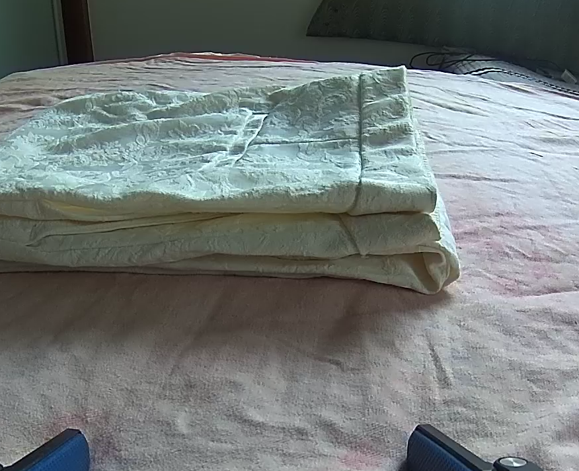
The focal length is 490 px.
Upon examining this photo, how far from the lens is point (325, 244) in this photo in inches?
7.39

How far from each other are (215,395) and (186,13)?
135.1cm

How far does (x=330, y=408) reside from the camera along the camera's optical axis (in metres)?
0.15

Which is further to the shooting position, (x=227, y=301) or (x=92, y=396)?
(x=227, y=301)

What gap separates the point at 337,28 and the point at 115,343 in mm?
1271

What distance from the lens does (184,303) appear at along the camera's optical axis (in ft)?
0.63

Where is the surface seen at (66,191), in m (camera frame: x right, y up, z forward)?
(-0.087, 0.020, 0.179)

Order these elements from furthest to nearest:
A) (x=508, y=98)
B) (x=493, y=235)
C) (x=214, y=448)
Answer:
(x=508, y=98) → (x=493, y=235) → (x=214, y=448)

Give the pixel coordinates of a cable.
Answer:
[466,60]

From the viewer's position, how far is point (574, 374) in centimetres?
15.9

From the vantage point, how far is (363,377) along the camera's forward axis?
0.531 ft

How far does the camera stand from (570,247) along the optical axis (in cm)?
24.3

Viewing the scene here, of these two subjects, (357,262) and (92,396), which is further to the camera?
(357,262)

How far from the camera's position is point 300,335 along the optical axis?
17.9cm

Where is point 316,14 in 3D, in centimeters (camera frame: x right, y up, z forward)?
(8.1, 61.2, 125.6)

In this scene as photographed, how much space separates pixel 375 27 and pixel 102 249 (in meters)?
1.24

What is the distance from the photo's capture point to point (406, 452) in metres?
0.13

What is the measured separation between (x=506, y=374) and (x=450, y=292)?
49mm
